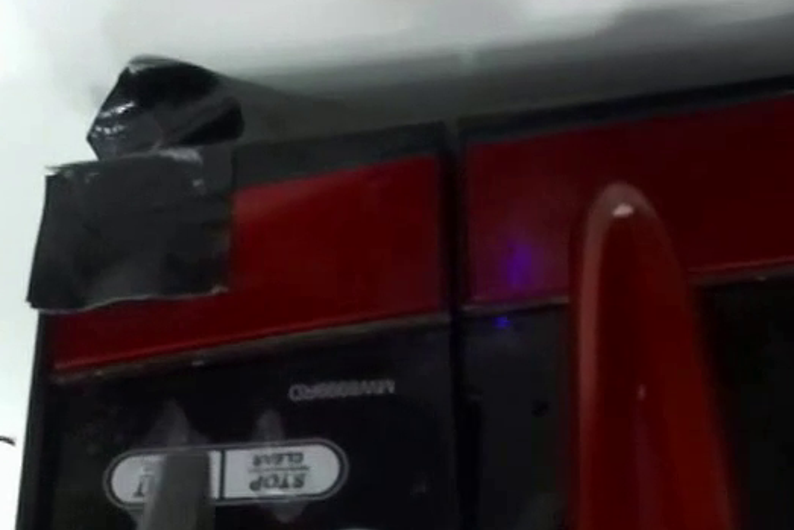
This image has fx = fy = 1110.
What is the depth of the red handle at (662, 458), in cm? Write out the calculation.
Actual size ≈ 2.5 cm
Opposite edges: (572, 463), (727, 456)
Apparent size = √((727 - 572)² + (463 - 456)²) = 155 px
Depth = focal length × actual size / apparent size = 1110 × 2.5 / 155 = 17.9 cm
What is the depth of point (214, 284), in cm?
24.7
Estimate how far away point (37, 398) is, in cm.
25.2
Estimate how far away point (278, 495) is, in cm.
23.1
